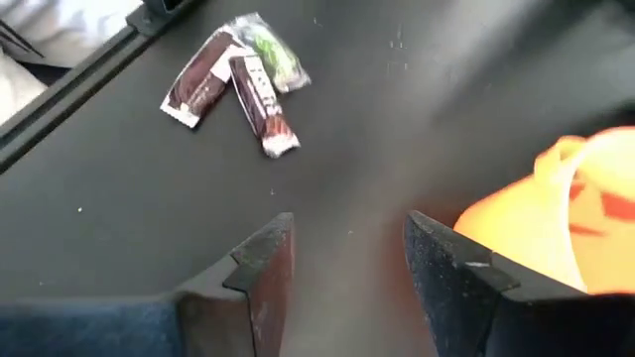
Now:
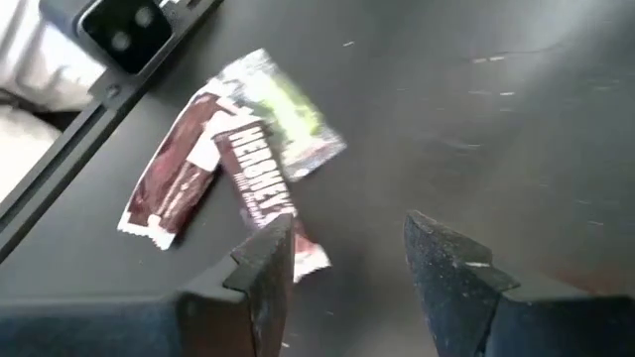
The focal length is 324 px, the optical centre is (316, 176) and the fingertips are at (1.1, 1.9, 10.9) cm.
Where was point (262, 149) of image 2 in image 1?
[261, 71]
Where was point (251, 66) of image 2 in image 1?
[253, 21]
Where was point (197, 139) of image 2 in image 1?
[218, 58]
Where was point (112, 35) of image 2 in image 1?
out of view
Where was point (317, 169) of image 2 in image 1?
[293, 91]
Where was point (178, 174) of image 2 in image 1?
[203, 79]
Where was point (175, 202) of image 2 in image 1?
[199, 98]
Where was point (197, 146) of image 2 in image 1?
[218, 63]
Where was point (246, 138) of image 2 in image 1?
[252, 62]
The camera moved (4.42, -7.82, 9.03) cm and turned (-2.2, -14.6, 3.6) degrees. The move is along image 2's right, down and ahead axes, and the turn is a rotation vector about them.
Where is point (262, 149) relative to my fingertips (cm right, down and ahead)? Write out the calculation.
Same point in image 1: (261, 71)
Lens distortion: small
With the camera's turn undone = (261, 71) rotated by (2.2, 14.6, -3.6) degrees = (337, 60)
Parallax in y = 60 - 149 = -89 px
Pixels from centre = 60 - 176 = -116 px
Depth = (focal length · move down - pixels from centre · move ahead) / parallax = (324 · (-7.82) - (-116) · 9.03) / (-89) = (-2533.68 - (-1047.48)) / (-89) = -1486.2 / (-89) = 16.7 cm
Right of the camera = (x - centre x) · depth / focal length = (262 - 316) · 16.7 / 324 = -2.8 cm
Down from the camera = (y - centre y) · depth / focal length = (149 - 176) · 16.7 / 324 = -1.4 cm
From the fingertips = (right, down, depth) - fingertips = (-2.8, -1.4, 16.7) - (1.1, 1.9, 10.9) = (-3.9, -3.3, 5.8) cm
Between the fingers? no
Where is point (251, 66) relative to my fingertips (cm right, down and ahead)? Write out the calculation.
Same point in image 1: (253, 21)
Lens distortion: small
With the camera's turn undone = (253, 21) rotated by (2.2, 14.6, -3.6) degrees = (326, 10)
Parallax in x = 326 - 251 = 75 px
Pixels from centre = 326 - 316 = 10 px
Depth = (focal length · move right - pixels from centre · move ahead) / parallax = (324 · 4.42 - 10 · 9.03) / 75 = (1432.08 - 90.3) / 75 = 1341.78 / 75 = 17.9 cm
Right of the camera = (x - centre x) · depth / focal length = (251 - 316) · 17.9 / 324 = -3.6 cm
Down from the camera = (y - centre y) · depth / focal length = (66 - 176) · 17.9 / 324 = -6.1 cm
From the fingertips = (right, down, depth) - fingertips = (-3.6, -6.1, 17.9) - (1.1, 1.9, 10.9) = (-4.7, -8.0, 7.0) cm
Between the fingers? no
